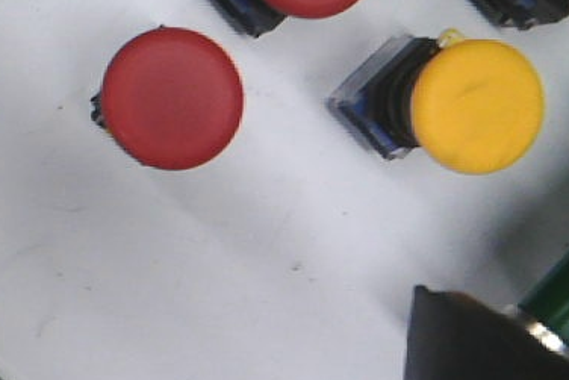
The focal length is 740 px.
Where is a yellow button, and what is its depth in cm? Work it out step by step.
Pixel: (475, 100)
Edge pixels: (476, 40), (476, 173)
Size in pixels = 173 - 40 = 133 px
Actual size ~ 3.7 cm
Depth = focal length * actual size / size in pixels = 740 * 3.7 / 133 = 20.6 cm
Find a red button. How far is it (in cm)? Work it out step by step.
Pixel: (173, 84)
Edge pixels: (122, 48), (223, 149)
Size in pixels = sqrt((223 - 122)**2 + (149 - 48)**2) = 143 px
Actual size ~ 3.7 cm
Depth = focal length * actual size / size in pixels = 740 * 3.7 / 143 = 19.1 cm
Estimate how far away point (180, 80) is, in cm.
19.3
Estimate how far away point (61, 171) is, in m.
0.266
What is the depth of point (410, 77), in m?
0.230
